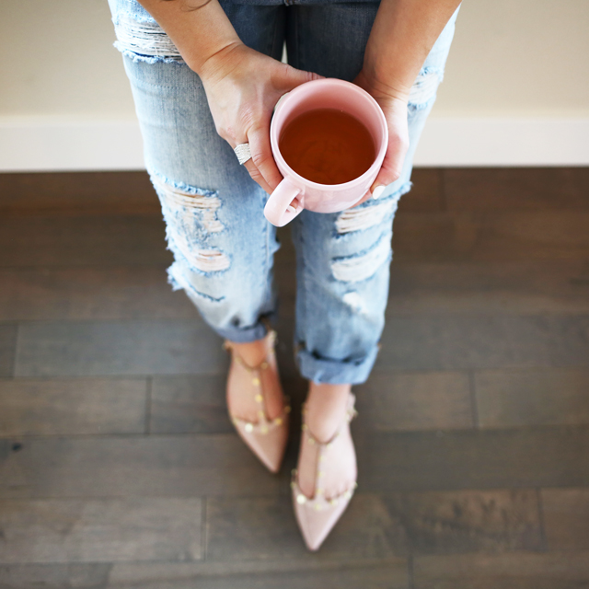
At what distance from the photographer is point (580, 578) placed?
34.8 inches

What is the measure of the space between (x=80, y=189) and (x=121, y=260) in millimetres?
213

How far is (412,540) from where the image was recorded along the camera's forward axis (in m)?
0.90

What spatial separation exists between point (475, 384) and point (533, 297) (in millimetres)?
253

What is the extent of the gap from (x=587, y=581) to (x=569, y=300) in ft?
1.88

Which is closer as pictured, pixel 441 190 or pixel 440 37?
pixel 440 37

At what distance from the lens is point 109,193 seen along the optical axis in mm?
1096

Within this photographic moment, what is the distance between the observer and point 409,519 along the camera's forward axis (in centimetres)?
91

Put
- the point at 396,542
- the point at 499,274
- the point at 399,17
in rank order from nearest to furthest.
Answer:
1. the point at 399,17
2. the point at 396,542
3. the point at 499,274

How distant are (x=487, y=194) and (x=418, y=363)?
1.49 ft

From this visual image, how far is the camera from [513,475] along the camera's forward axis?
3.10 ft

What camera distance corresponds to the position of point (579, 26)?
745 mm

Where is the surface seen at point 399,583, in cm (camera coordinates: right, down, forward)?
(20, 56, 88)

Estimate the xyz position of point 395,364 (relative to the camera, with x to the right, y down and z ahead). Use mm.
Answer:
(224, 157, 1012)

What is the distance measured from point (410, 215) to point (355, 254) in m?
0.55

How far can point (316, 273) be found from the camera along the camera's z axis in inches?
25.7

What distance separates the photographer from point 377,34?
1.43ft

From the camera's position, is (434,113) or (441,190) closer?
(434,113)

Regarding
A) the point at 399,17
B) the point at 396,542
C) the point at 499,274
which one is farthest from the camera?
the point at 499,274

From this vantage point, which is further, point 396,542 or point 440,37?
point 396,542

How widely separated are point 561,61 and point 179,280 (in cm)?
76

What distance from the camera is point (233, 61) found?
427 mm

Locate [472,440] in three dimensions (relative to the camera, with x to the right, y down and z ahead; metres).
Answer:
(0.38, 0.31, 0.97)
